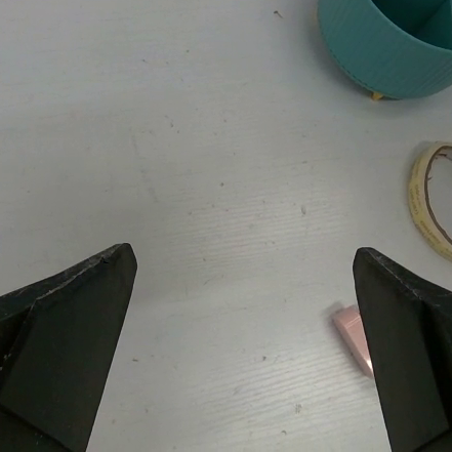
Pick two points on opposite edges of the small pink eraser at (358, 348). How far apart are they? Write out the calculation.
Real size ≈ 5.3 cm
Endpoints: (343, 310), (370, 376)
Apparent size = √((370 - 343)² + (376 - 310)²) = 71 px
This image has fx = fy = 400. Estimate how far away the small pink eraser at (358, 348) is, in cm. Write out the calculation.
Distance = focal length · real size / apparent size = 400 · 5.3 / 71 = 29.9 cm
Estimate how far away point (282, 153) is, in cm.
33.6
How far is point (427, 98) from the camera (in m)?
0.367
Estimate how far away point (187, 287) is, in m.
0.305
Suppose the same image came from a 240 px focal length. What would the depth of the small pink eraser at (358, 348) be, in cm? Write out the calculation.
Distance = focal length · real size / apparent size = 240 · 5.3 / 71 = 17.9 cm
